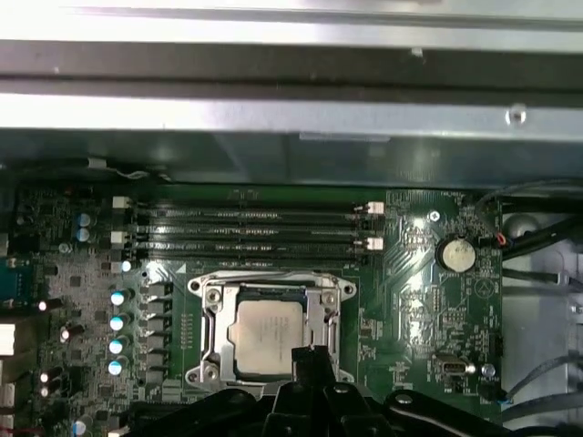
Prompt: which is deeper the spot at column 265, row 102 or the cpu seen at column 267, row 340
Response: The cpu seen at column 267, row 340.

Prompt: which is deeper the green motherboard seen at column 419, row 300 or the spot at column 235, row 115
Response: The green motherboard seen at column 419, row 300.

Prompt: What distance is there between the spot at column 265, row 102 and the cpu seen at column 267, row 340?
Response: 16.8 cm.

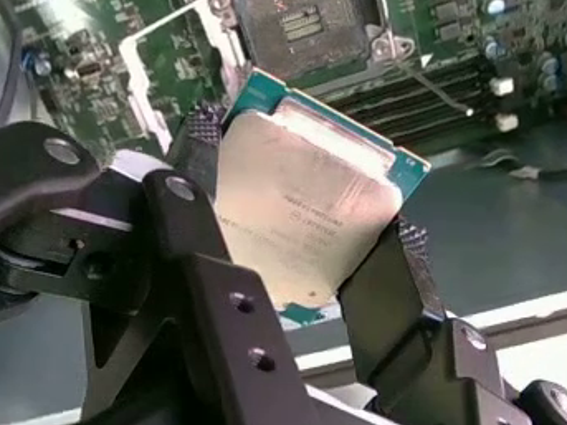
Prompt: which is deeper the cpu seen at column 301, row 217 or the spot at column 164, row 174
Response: The cpu seen at column 301, row 217.

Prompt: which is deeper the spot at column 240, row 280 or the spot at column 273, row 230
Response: The spot at column 273, row 230.

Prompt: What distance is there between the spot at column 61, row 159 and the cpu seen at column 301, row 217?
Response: 6.2 cm.

